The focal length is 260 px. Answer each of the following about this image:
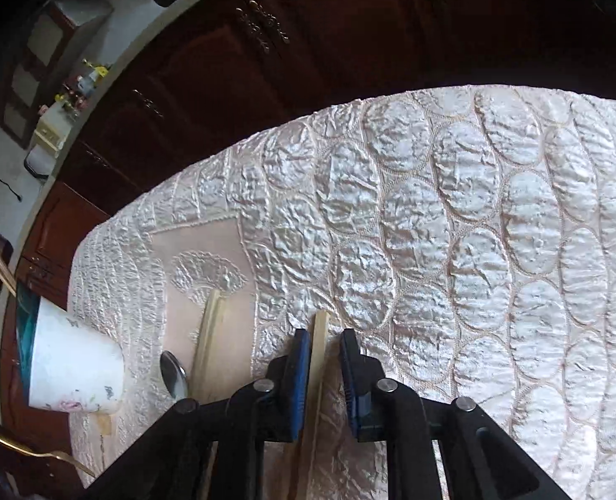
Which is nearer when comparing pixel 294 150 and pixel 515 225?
pixel 515 225

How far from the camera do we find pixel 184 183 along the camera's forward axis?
0.164 metres

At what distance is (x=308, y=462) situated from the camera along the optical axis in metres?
0.094

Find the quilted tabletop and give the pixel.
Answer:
[463, 225]

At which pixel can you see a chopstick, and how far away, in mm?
(319,343), 118 mm

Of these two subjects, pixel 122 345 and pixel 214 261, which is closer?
pixel 214 261

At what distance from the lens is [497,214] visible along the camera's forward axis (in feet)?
0.280

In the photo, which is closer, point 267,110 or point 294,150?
point 294,150

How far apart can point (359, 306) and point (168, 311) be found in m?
0.153

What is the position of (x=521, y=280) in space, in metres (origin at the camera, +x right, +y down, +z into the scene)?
(0.090, 0.011, 0.080)

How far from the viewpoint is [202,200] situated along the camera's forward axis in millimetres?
153

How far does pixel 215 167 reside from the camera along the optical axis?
0.150 metres

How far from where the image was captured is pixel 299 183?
0.403 ft

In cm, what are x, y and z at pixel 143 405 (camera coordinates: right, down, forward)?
(-14.7, 13.0, 15.8)

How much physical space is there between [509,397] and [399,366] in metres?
0.055

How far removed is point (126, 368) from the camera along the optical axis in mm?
190

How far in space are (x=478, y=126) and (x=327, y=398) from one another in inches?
5.64

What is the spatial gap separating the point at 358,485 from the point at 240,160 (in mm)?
182

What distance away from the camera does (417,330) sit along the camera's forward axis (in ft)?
0.329
